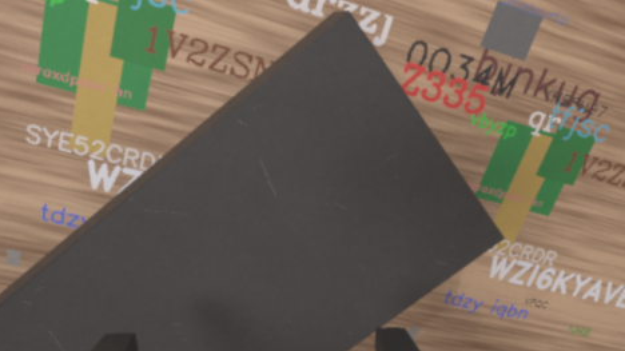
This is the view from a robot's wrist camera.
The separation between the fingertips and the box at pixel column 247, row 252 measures 1.9 in.
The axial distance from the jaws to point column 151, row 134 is 2.9 in.
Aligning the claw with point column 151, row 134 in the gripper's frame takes 1.7 in left and 1.5 in up.
